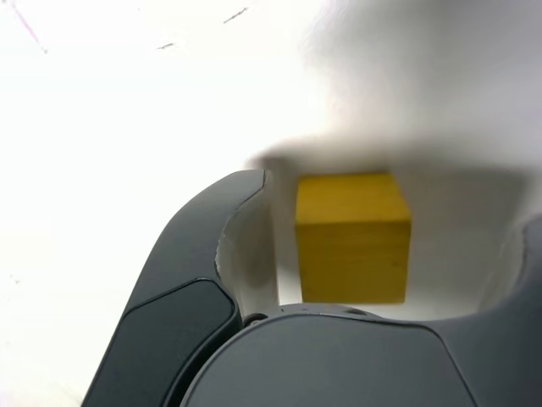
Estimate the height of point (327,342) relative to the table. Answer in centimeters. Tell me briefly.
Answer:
Its height is 9.8 cm.
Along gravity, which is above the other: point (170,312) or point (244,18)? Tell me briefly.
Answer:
It's point (170,312).
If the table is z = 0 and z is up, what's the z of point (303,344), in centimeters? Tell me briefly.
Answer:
It's 9.8 cm up.
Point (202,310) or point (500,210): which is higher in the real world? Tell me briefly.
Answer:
It's point (202,310).
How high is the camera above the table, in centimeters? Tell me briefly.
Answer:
It's 13.6 cm up.
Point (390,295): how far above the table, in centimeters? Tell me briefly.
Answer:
It's 3.9 cm up.
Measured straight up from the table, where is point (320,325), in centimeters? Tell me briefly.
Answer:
It's 9.5 cm up.
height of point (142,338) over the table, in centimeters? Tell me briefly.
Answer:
Its height is 9.7 cm.
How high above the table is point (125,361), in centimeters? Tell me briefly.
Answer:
It's 10.2 cm up.
